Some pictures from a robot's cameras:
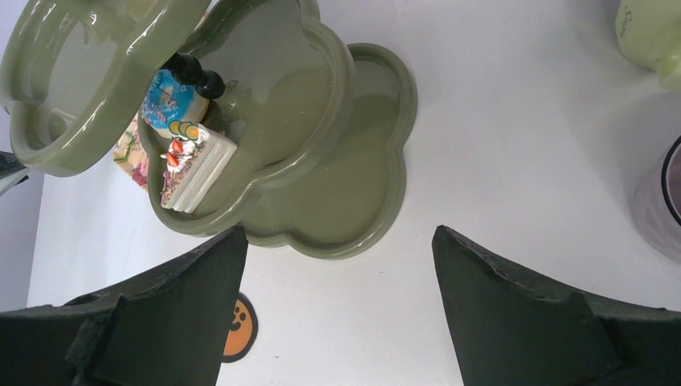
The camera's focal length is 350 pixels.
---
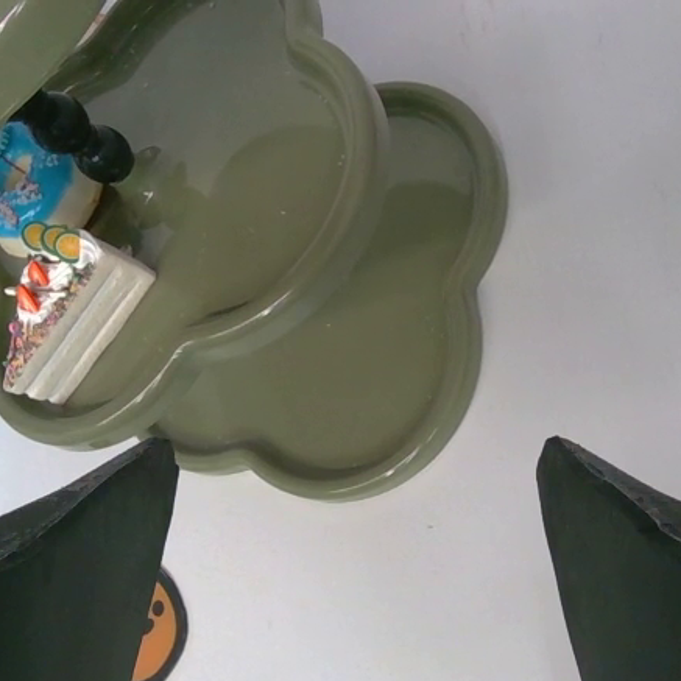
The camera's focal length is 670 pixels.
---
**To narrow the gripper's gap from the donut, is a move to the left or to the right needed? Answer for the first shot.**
left

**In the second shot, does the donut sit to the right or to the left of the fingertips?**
left

